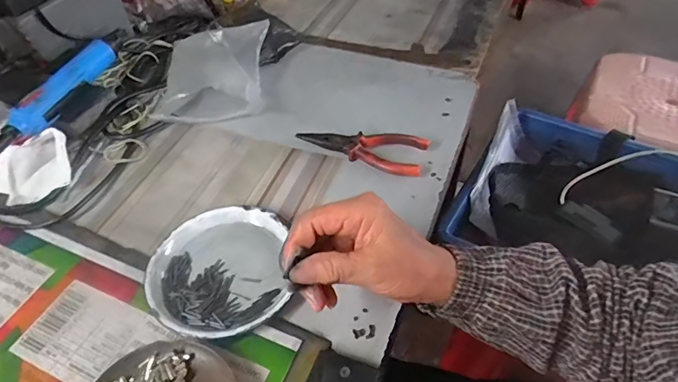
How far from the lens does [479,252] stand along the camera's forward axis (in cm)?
33.6

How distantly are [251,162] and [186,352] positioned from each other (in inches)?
8.95

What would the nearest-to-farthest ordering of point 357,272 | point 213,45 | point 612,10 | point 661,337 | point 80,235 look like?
point 357,272 → point 661,337 → point 80,235 → point 213,45 → point 612,10

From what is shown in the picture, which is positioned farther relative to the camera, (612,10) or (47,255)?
(612,10)

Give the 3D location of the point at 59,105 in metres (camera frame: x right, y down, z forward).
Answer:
(-0.319, -0.097, 0.505)

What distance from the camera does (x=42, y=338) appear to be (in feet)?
1.20

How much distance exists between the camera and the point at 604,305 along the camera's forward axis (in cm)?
34.8

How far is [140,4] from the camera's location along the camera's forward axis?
2.312ft

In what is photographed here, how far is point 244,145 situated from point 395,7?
36.4 cm

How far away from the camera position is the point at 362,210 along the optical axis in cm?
30.1

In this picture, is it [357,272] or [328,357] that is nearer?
[357,272]

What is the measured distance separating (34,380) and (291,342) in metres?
0.20

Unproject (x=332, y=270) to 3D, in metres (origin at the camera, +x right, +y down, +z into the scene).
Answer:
(-0.004, 0.052, 0.292)

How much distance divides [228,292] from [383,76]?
0.36 meters

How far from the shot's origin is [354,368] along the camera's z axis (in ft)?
1.09

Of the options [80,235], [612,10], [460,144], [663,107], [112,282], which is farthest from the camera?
[612,10]

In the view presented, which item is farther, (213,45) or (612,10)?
(612,10)

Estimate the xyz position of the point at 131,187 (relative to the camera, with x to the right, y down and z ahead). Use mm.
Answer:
(-227, -4, 483)

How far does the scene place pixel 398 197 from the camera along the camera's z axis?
18.17 inches

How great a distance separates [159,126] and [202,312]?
0.906 feet

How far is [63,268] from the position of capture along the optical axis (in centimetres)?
41.0

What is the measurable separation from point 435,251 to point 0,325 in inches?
14.47

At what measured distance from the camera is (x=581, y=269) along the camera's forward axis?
0.36 meters
